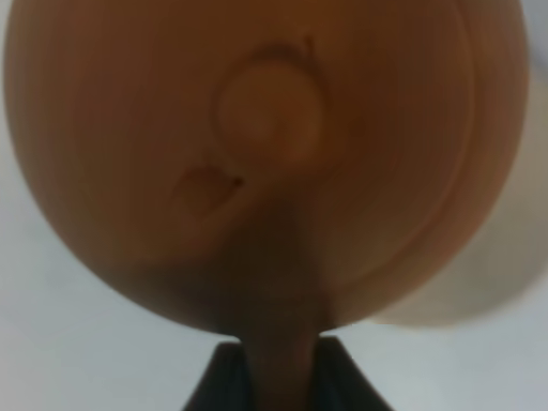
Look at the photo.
If I drew a straight line from the beige coaster seen at (506, 258) to the spot at pixel (490, 265), how long would it be? Tell me briefly. -> The distance is about 0.3 inches.
distance camera the beige coaster seen at (506, 258)
Tell me briefly. -> 10.5 inches or so.
How much distance separates the camera from the spot at pixel (490, 265)? Tell me briefly. -> The camera is 10.5 inches from the spot at pixel (490, 265).
Between the spot at pixel (444, 401) and the spot at pixel (3, 326), how far is it? Tell me briefly. -> Close to 7.2 inches.
What's the camera's distance to the spot at pixel (471, 292)? Tell me briefly. -> Somewhere near 10.6 inches.
